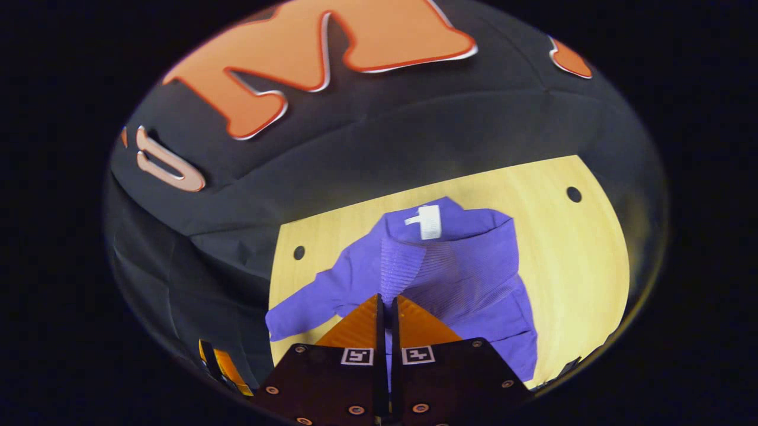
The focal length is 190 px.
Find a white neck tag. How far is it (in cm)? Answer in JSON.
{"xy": [428, 220], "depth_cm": 45.2}
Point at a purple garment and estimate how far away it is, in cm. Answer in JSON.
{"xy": [468, 283], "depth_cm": 30.3}
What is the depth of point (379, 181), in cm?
45.0
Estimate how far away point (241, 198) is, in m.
0.40
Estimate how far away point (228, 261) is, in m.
0.68
